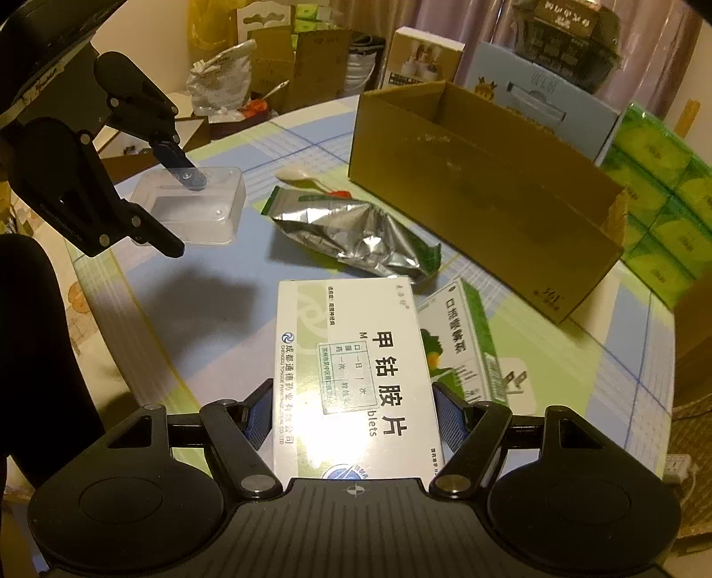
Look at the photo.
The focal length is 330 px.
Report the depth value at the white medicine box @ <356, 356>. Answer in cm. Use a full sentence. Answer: The camera sees the white medicine box @ <356, 356> at a depth of 13.6 cm.
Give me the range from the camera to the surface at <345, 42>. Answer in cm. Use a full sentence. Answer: The z-distance from the camera to the surface at <345, 42> is 112.9 cm.
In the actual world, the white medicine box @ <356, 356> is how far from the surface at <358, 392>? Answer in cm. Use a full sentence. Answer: The white medicine box @ <356, 356> and the surface at <358, 392> sit about 1.6 cm from each other.
